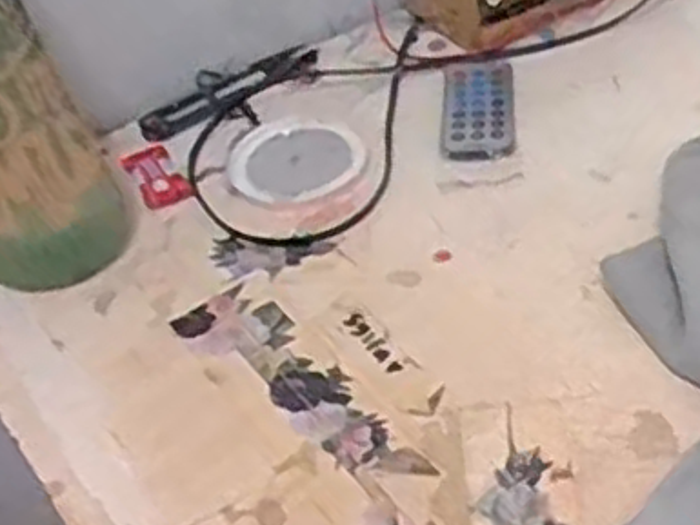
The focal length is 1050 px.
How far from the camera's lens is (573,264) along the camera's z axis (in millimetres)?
525

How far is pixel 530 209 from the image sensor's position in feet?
1.835

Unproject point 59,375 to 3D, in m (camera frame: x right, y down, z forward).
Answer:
(-0.131, 0.055, 0.540)

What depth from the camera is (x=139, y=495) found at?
1.563 ft

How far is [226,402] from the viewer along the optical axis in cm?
49.9

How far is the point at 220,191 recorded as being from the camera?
609 millimetres

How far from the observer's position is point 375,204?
57.8cm

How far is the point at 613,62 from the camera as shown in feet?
2.103

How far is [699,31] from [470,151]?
180 millimetres

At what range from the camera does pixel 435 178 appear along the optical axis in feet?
1.897

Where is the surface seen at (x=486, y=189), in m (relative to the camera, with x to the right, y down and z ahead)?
(0.074, -0.039, 0.575)

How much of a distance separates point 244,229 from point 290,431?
0.141 metres

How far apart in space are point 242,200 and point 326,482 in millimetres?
199

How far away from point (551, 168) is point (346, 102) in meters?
0.138

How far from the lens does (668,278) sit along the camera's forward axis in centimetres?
47.4

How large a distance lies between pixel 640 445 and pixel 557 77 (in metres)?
0.279

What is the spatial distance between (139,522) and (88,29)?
0.340m

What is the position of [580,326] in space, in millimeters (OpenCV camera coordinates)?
(109, 30, 494)
